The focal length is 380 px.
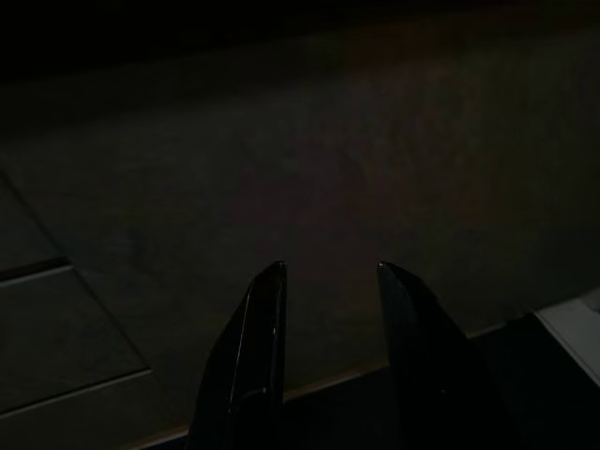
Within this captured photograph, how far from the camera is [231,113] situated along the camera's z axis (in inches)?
13.69

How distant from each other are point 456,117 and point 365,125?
120mm

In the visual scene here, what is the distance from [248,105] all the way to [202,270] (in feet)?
0.725

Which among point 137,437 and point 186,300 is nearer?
point 186,300

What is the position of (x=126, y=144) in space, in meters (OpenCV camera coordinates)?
(-0.152, -0.063, 0.334)

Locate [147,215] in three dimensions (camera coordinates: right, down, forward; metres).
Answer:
(-0.156, -0.001, 0.391)

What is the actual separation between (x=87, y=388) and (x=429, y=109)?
0.614 m

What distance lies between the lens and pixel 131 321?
491 millimetres

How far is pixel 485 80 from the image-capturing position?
42.1 centimetres

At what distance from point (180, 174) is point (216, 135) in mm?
54

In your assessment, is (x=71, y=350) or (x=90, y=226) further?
(x=71, y=350)

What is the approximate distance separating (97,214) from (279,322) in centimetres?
34.8

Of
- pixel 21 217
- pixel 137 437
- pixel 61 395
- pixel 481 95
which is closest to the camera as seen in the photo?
pixel 21 217

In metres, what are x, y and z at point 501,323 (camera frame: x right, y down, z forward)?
(0.469, 0.251, 0.875)

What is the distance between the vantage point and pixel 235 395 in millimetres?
67

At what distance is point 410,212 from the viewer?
532 millimetres

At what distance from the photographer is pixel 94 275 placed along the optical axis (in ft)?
1.381

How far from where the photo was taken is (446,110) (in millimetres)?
432

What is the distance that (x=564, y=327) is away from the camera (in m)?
0.886

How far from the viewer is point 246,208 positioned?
16.85 inches

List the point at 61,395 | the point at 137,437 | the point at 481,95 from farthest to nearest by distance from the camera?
the point at 137,437
the point at 61,395
the point at 481,95

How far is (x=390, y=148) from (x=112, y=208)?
0.306 meters

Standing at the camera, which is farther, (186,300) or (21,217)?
(186,300)
